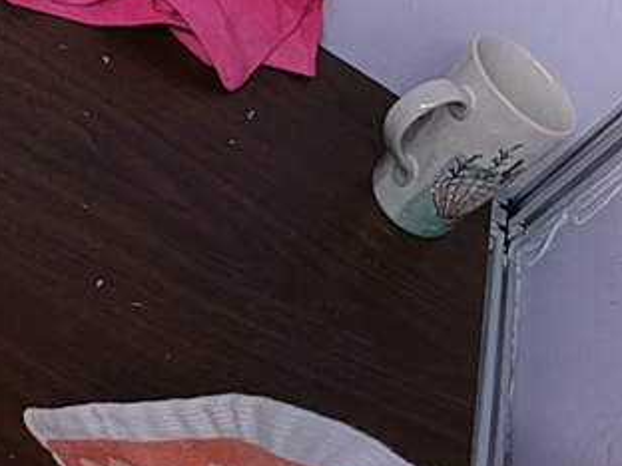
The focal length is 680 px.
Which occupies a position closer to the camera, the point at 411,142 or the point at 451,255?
the point at 411,142

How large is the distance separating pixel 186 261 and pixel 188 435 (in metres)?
0.20

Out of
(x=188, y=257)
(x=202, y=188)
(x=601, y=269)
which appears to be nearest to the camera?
(x=188, y=257)

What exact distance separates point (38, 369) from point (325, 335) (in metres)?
0.17

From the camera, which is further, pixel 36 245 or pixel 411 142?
pixel 411 142

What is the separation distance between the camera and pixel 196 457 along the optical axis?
193 millimetres

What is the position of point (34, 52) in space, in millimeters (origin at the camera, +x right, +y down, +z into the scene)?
(-187, -116, 416)

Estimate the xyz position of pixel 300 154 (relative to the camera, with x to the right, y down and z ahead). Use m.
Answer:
(-0.008, -0.057, 0.490)

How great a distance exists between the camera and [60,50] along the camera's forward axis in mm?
430

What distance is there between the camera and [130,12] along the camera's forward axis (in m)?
0.46

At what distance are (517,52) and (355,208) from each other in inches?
6.38

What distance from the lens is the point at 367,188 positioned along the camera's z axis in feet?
1.66

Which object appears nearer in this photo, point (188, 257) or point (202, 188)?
point (188, 257)

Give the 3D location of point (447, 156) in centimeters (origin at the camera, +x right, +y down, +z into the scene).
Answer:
(9.0, -5.1, 44.0)

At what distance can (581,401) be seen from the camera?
0.44 m

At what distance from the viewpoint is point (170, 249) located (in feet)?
1.28

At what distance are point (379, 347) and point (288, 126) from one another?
18.0cm

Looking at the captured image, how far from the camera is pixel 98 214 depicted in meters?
0.38

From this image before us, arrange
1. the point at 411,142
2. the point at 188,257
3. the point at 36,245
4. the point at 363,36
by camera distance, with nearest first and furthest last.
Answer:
the point at 36,245 < the point at 188,257 < the point at 411,142 < the point at 363,36

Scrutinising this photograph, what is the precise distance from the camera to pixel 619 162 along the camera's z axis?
53.1cm

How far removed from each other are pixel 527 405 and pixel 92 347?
33.0 centimetres

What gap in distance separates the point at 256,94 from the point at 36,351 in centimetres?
26.4

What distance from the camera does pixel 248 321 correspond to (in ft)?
1.27
